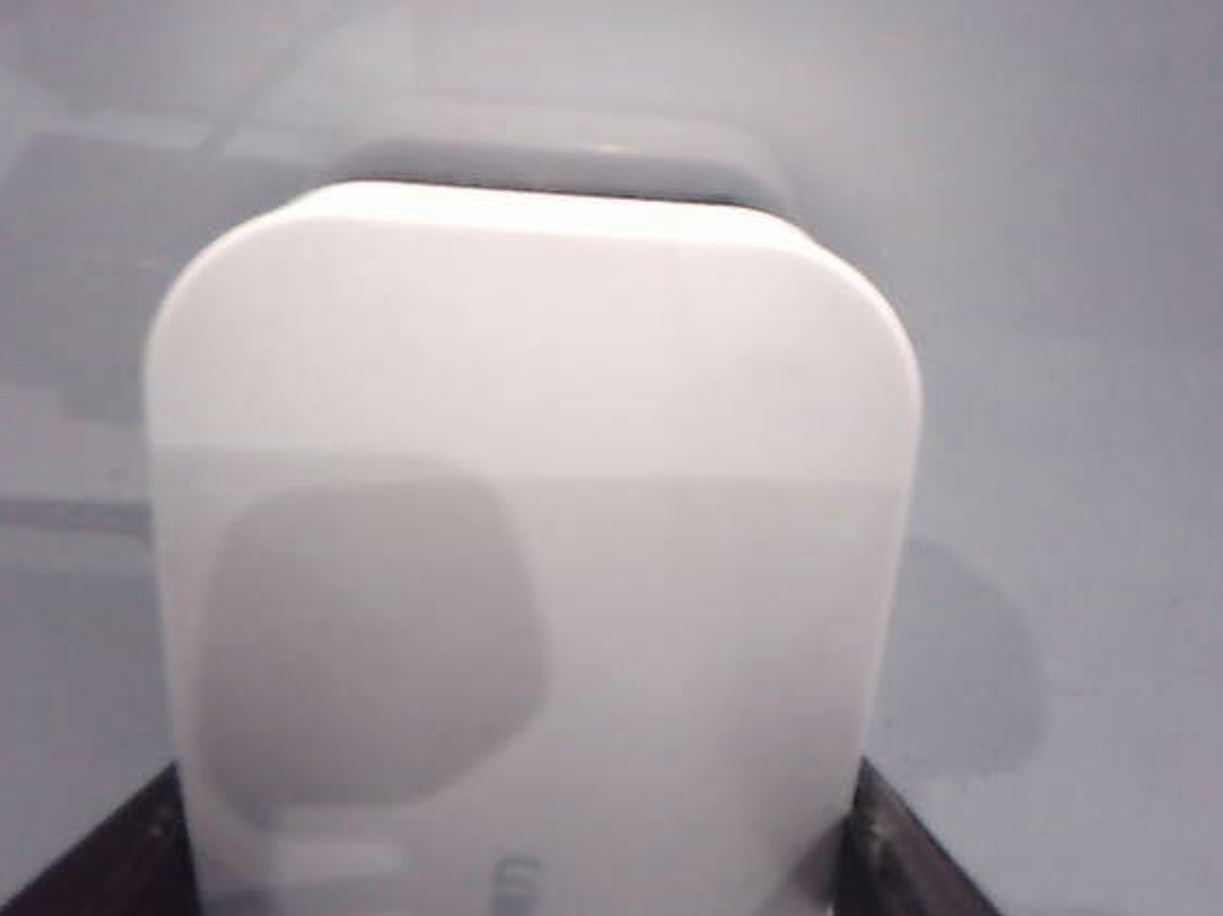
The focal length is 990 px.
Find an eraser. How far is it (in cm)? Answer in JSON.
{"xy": [535, 533], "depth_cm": 7.9}
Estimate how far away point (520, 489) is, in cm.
7.7
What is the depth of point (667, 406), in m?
0.076
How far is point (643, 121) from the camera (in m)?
0.100
